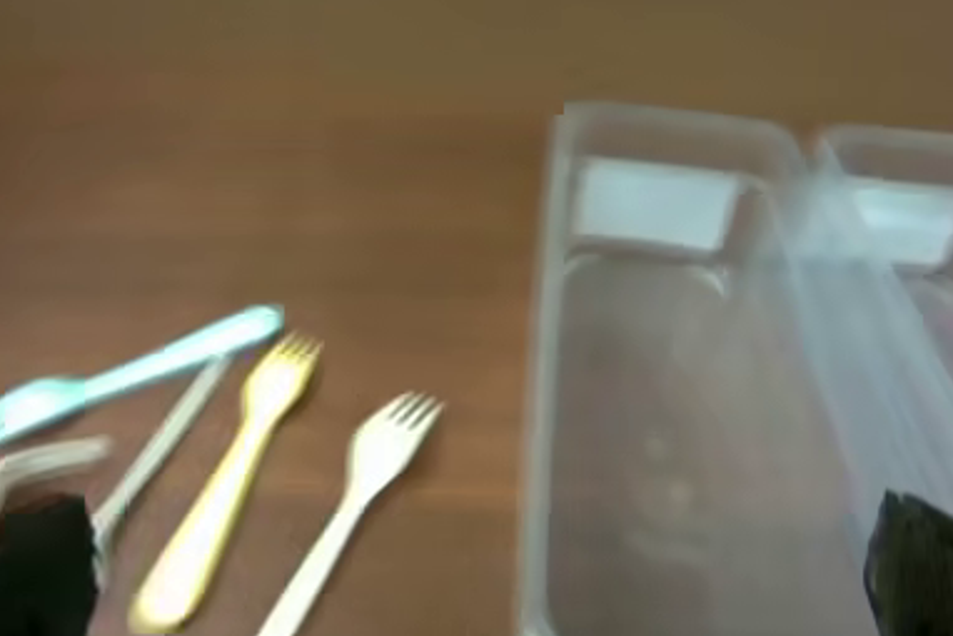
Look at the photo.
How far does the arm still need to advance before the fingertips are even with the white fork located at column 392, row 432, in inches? 9.4 inches
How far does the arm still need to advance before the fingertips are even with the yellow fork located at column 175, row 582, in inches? 6.4 inches
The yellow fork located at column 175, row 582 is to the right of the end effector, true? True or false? false
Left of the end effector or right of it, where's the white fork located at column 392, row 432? left
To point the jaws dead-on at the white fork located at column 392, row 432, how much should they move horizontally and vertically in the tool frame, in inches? left 1.8 inches / down 7.0 inches
